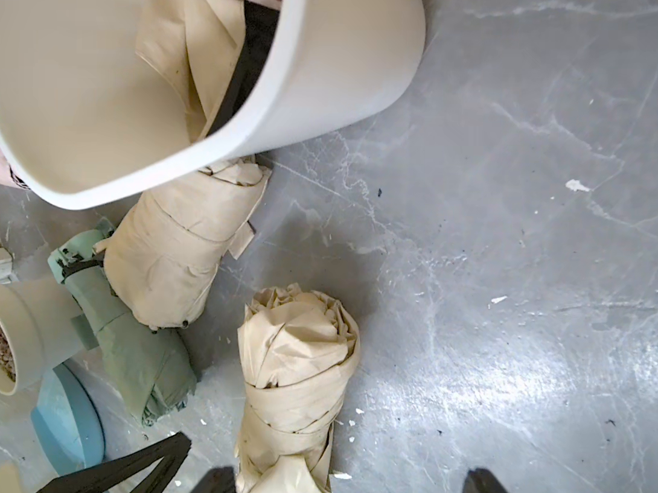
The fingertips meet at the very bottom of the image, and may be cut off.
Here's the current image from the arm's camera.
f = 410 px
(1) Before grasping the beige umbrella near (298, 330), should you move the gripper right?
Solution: no
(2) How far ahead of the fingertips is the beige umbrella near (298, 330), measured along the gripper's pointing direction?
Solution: Looking down the gripper's axis, the fingertips are behind the beige umbrella near (298, 330) by 119 mm.
